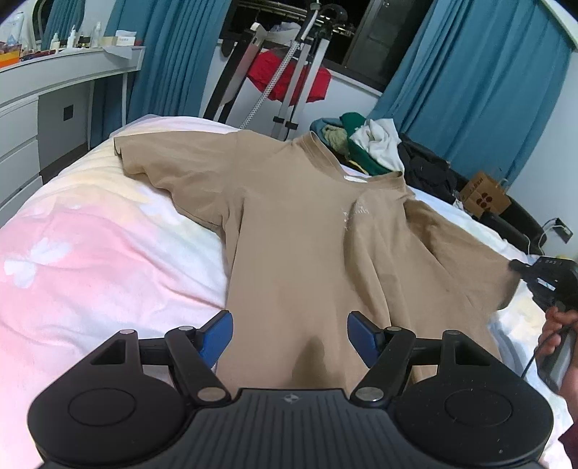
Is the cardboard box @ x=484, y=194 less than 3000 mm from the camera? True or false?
True
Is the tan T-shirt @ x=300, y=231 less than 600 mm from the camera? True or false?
True
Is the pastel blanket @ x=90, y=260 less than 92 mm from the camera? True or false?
False
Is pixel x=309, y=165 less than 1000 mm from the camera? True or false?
True
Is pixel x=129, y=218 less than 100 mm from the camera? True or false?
False
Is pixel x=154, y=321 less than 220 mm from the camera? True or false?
True
